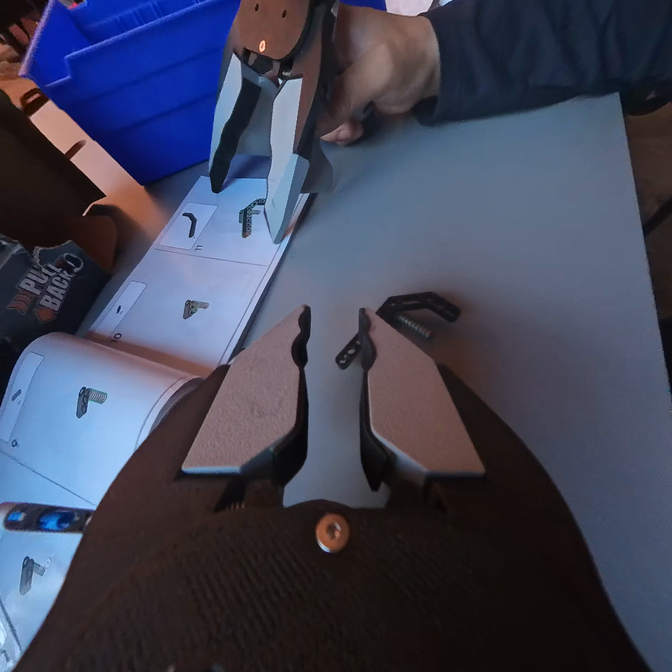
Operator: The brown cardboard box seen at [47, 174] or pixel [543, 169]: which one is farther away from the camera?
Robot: brown cardboard box seen at [47, 174]
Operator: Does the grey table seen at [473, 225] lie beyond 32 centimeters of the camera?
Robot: nope
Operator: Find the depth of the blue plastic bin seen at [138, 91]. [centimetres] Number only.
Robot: 23.4
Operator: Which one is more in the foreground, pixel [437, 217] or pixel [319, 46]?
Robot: pixel [319, 46]
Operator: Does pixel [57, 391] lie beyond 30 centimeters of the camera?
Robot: nope
